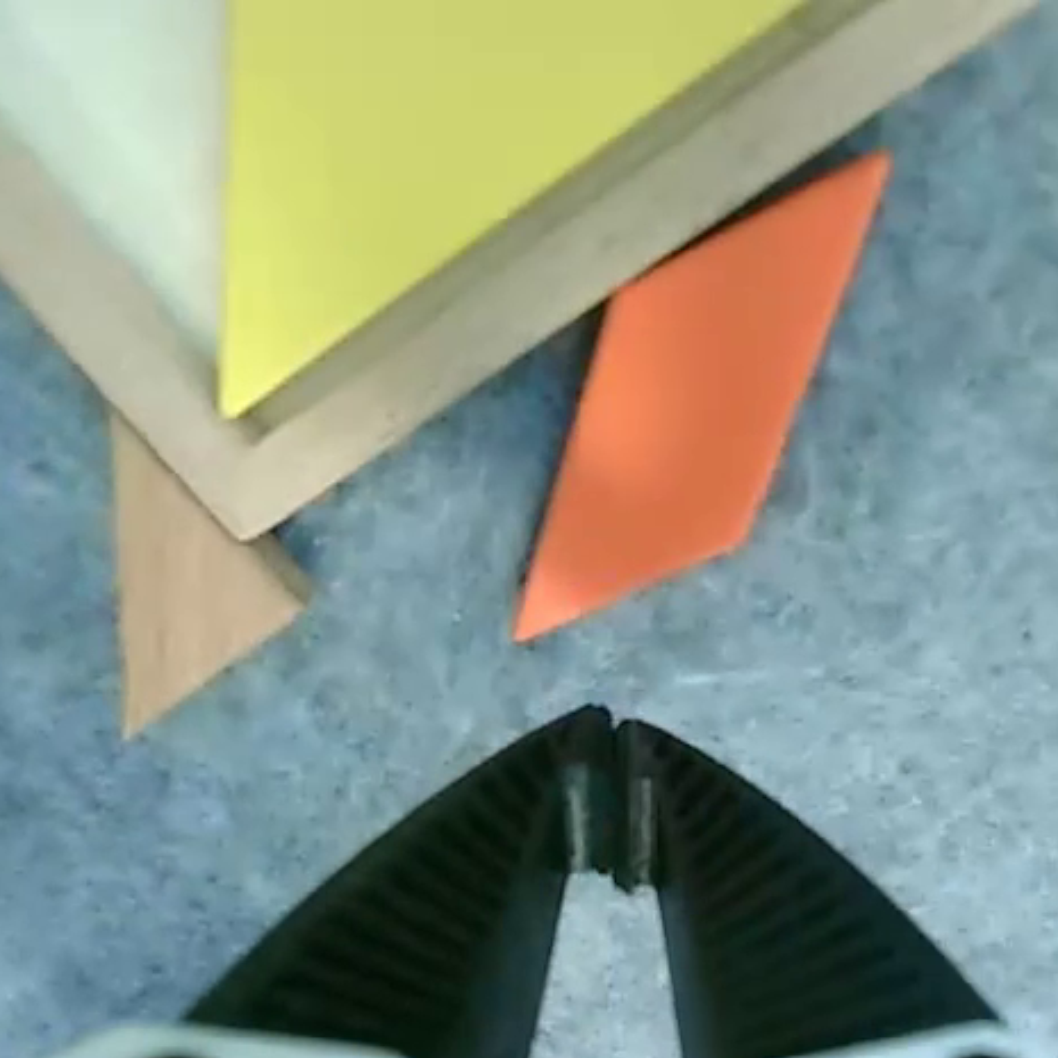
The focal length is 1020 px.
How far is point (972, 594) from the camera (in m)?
0.14
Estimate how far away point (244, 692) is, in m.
0.15
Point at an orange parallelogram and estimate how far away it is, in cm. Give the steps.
Location: (699, 387)
Edges: (593, 354), (788, 430)
Span in the image = √((788 − 593)² + (430 − 354)²) = 209 px
Physical span ≈ 2.5 cm
Depth = focal length × physical span / span in the image = 1020 × 2.5 / 209 = 12.2 cm
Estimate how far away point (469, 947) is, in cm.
8.7
